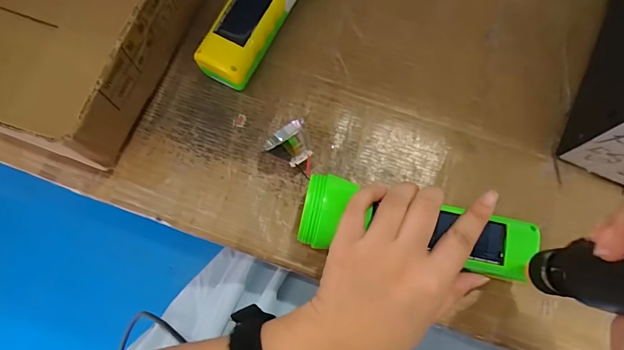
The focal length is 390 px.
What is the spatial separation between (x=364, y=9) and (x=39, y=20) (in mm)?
288

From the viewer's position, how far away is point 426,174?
1.019 ft

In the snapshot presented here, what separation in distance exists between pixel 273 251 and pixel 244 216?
0.120 ft

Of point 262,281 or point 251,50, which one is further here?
point 262,281

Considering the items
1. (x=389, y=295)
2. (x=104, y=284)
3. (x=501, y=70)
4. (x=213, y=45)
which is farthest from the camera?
(x=104, y=284)

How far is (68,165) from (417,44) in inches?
12.25

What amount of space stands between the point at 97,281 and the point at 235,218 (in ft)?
4.910

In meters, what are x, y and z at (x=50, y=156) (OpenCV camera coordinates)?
(-0.213, -0.015, 0.317)

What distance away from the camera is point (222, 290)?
0.357 m

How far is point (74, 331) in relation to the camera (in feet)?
5.162

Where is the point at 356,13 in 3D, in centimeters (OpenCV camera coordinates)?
(4.1, -14.7, 35.3)

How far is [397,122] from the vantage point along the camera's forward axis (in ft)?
1.061

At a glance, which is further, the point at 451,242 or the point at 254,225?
the point at 254,225

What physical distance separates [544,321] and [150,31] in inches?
14.02

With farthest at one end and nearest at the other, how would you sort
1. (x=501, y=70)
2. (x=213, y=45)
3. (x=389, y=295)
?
(x=501, y=70) → (x=213, y=45) → (x=389, y=295)

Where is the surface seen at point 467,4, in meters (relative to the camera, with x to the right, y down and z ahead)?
(0.141, -0.155, 0.353)

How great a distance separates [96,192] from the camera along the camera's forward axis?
0.316 meters

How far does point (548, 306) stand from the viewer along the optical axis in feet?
0.928

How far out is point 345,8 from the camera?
0.353 m

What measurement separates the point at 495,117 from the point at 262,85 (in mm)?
197

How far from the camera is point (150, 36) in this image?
0.291 meters

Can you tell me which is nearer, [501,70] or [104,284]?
[501,70]

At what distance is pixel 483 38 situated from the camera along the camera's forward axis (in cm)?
34.5
